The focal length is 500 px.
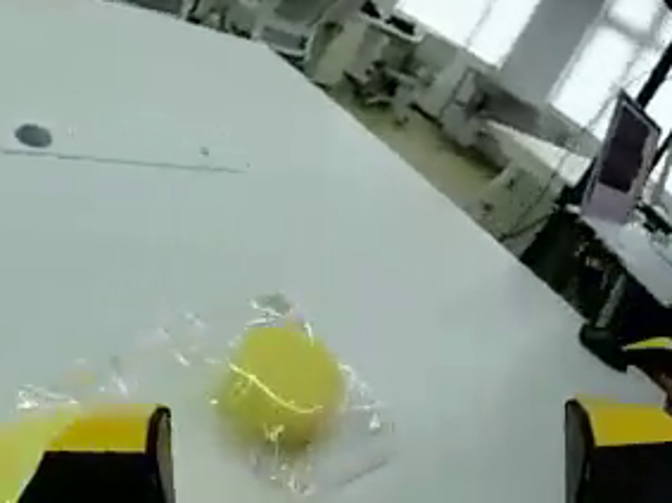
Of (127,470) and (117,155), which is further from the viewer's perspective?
(117,155)

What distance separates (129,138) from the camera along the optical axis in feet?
1.680

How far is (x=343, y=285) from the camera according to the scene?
50.4 centimetres

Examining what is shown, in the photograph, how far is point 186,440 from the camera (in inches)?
10.99

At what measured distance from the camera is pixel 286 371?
31.5 cm

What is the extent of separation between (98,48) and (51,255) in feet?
1.552

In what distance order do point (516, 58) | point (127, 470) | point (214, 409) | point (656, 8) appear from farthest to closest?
point (516, 58)
point (656, 8)
point (214, 409)
point (127, 470)

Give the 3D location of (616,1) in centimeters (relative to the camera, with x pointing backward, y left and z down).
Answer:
(-396.4, -278.4, -240.6)

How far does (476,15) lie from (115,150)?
5.260 meters

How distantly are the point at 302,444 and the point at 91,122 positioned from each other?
0.402 m

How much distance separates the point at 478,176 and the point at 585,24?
1.941m

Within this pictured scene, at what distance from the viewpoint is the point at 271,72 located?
1.018 metres

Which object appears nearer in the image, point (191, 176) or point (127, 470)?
point (127, 470)

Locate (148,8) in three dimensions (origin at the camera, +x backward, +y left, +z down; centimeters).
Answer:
(-230.2, 101.9, -124.3)

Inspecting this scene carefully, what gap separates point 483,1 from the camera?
4.756 metres

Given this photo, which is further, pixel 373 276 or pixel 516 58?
pixel 516 58

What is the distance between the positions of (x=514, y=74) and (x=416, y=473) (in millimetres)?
5056

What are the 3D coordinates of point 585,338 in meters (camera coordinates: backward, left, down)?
(-0.663, -0.358, 0.137)

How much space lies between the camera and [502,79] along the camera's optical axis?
186.88 inches

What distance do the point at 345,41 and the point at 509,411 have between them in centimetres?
397.9

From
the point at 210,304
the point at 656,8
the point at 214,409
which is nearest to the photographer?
the point at 214,409

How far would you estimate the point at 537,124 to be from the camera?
4486 mm

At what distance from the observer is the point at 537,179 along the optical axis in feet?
6.576
